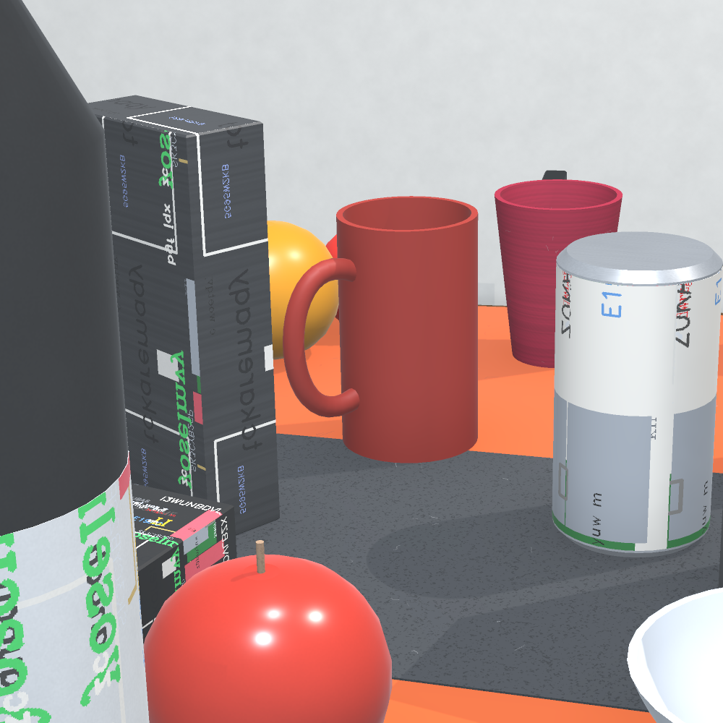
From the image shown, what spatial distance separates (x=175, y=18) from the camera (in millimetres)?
4021

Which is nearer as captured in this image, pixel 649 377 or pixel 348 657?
pixel 348 657

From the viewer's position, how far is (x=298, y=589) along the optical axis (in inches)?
20.03

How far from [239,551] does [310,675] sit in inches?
8.14

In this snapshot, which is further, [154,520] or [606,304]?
[606,304]

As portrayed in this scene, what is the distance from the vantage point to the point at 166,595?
22.52 inches

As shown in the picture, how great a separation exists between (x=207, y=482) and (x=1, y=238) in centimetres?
36.3

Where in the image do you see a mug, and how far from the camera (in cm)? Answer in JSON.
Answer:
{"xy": [398, 329], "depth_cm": 75.9}

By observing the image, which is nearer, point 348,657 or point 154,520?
point 348,657

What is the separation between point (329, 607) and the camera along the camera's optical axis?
50.7 centimetres

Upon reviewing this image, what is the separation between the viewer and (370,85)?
13.088 ft

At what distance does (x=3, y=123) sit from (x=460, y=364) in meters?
0.457

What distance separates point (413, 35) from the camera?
3931 millimetres

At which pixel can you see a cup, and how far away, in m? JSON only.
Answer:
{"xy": [539, 250], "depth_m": 0.874}

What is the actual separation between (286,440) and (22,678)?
44.6 centimetres

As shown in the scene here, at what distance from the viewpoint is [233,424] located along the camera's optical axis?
69.4 cm

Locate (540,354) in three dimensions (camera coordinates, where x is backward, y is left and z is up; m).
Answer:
(-0.900, -0.097, 0.004)

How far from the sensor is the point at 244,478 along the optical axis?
705 mm

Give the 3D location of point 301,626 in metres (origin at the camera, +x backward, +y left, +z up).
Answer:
(-0.498, 0.018, -0.079)
